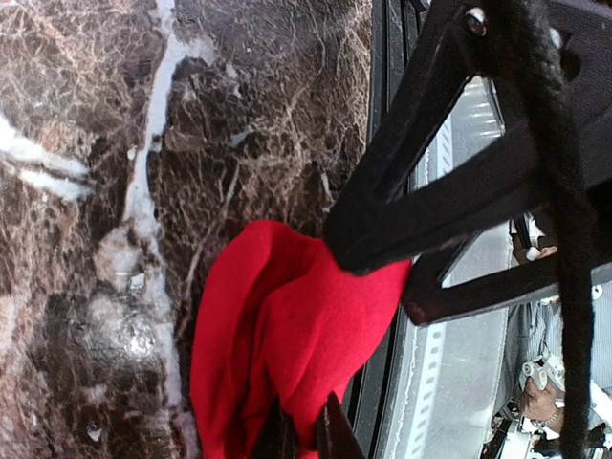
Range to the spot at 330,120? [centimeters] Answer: About 13.3 centimeters.
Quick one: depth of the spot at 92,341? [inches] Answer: Roughly 2.5 inches.
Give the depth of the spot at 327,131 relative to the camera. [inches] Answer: Around 5.1 inches.
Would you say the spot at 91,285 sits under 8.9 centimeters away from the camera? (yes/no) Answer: yes
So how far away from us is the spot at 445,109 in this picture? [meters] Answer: Roughly 0.065 meters from the viewpoint.
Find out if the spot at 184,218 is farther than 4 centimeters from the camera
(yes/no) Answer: yes
